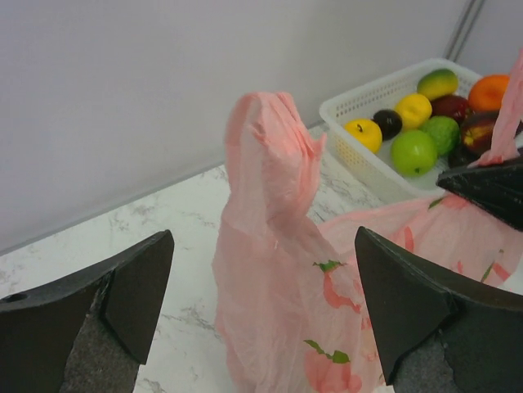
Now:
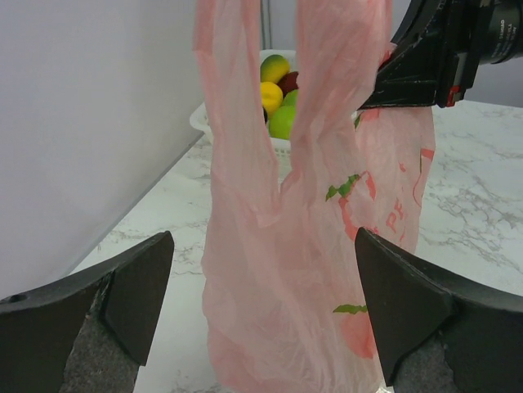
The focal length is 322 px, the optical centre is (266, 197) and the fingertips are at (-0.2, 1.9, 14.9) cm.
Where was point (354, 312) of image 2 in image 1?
[319, 352]
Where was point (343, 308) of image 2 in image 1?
[312, 343]
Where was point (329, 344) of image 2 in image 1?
[285, 360]
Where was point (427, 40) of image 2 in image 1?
out of view
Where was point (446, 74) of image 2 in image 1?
out of view
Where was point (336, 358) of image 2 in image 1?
[285, 373]
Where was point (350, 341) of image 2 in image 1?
[309, 370]
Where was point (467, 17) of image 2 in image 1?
out of view
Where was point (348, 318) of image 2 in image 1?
[314, 353]
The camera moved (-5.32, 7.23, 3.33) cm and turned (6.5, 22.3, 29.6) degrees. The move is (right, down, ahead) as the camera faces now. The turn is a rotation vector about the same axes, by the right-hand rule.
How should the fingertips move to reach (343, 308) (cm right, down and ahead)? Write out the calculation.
Match in image 1: (312, 343)
Lens distortion: small
With the camera's turn undone = (312, 343) rotated by (-6.5, -22.3, -29.6) degrees = (269, 372)
Parallax in x = 269 - 343 = -74 px
Pixels from centre = 269 - 266 = 3 px
Depth = (focal length * move right - pixels from centre * move ahead) / parallax = (322 * (-5.32) - 3 * 3.33) / (-74) = (-1713.04 - 9.99) / (-74) = -1723.03 / (-74) = 23.3 cm
Right of the camera = (x - centre x) * depth / focal length = (343 - 266) * 23.3 / 322 = 5.6 cm
Down from the camera = (y - centre y) * depth / focal length = (308 - 197) * 23.3 / 322 = 8.0 cm
Offset = (right, down, depth) - fingertips = (5.6, 8.0, 23.3) - (-0.2, 1.9, 14.9) = (5.8, 6.1, 8.4) cm
Between the fingers? no
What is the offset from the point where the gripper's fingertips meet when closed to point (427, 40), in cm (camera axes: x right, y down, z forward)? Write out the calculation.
Match in image 1: out of view, so can't triangulate
Depth by eye ≈ 26.7 cm
Right of the camera ≈ 13.6 cm
Down from the camera ≈ -13.2 cm
Offset = (right, down, depth) - fingertips = (13.6, -13.2, 26.7) - (-0.2, 1.9, 14.9) = (13.8, -15.1, 11.8) cm
Between the fingers? no
